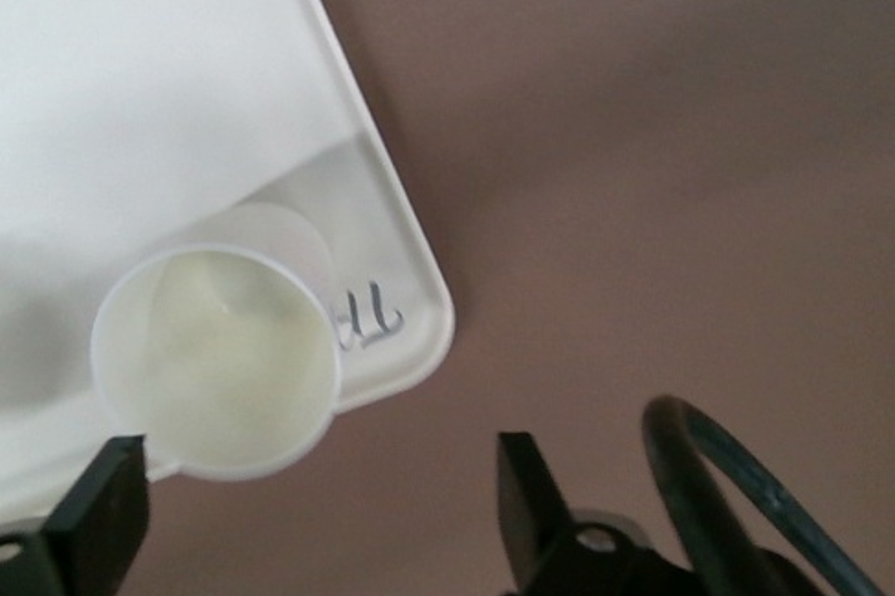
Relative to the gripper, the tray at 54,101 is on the left.
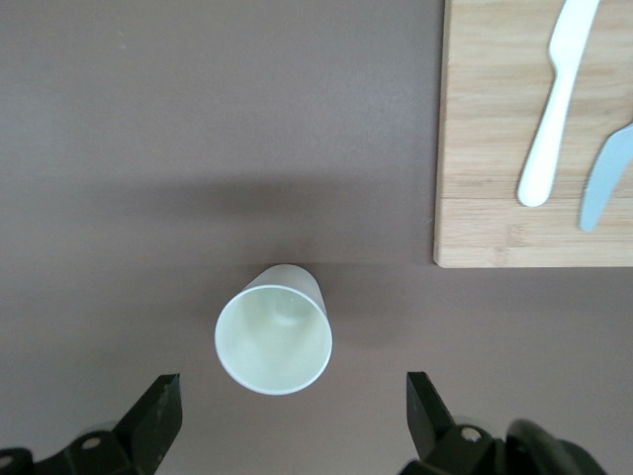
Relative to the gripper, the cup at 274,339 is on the left.
